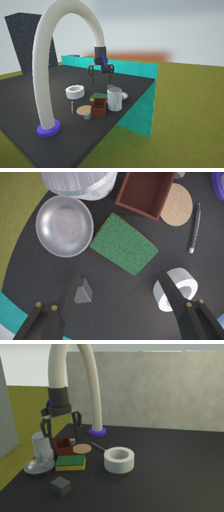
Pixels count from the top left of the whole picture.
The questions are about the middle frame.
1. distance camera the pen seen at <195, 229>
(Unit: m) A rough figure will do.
Estimated at 0.19 m.
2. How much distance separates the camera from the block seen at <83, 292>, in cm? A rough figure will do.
Depth: 22 cm.
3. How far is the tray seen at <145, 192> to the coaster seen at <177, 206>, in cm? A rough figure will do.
Best guess: 7 cm.
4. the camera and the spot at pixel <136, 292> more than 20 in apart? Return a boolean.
False
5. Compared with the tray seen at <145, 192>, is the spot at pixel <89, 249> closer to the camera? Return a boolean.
False
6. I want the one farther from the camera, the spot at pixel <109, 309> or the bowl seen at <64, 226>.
I think the spot at pixel <109, 309>.
